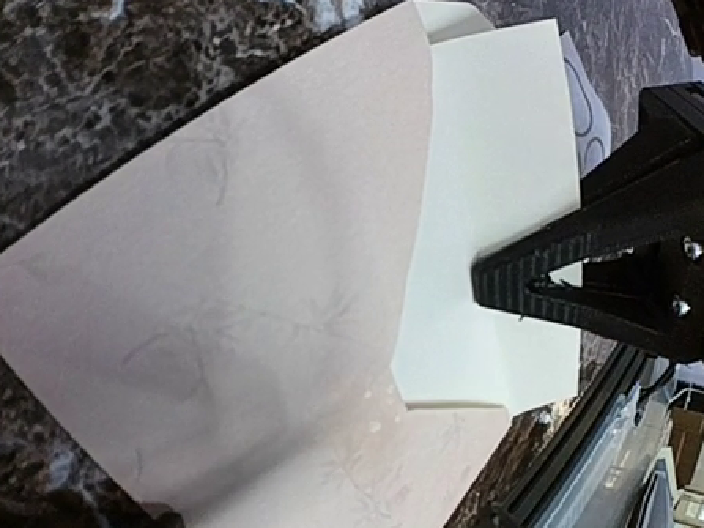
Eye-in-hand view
In the real scene, the point at (114,281) and the point at (583,347) are separated by 253 millimeters, point to point.
The depth of the point at (501,142) is 132 millimeters.
The camera is separated from the point at (583,347) by 269 millimeters.
In this image, the depth of the point at (333,178) is roughly 108 millimeters.
